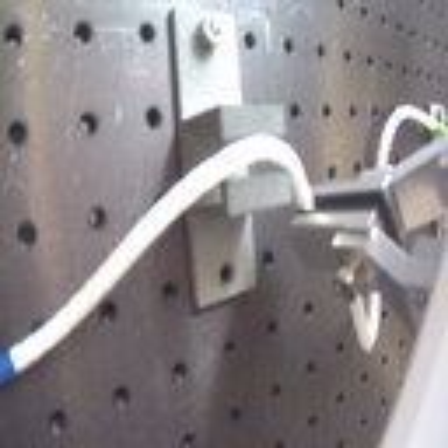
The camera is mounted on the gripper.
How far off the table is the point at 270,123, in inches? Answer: 1.1 inches
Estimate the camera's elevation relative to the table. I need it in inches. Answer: 4.9 inches
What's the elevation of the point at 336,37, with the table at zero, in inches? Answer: 0.0 inches
